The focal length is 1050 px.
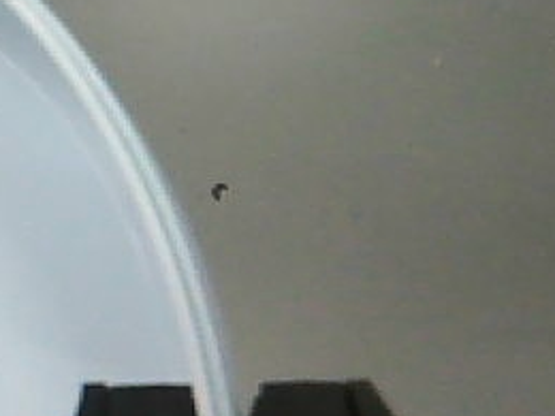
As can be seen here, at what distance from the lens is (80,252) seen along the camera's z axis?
0.139 metres

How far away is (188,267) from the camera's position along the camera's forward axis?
113mm

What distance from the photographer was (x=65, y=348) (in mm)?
140

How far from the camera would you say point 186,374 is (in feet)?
0.396

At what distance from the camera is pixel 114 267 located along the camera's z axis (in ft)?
0.447
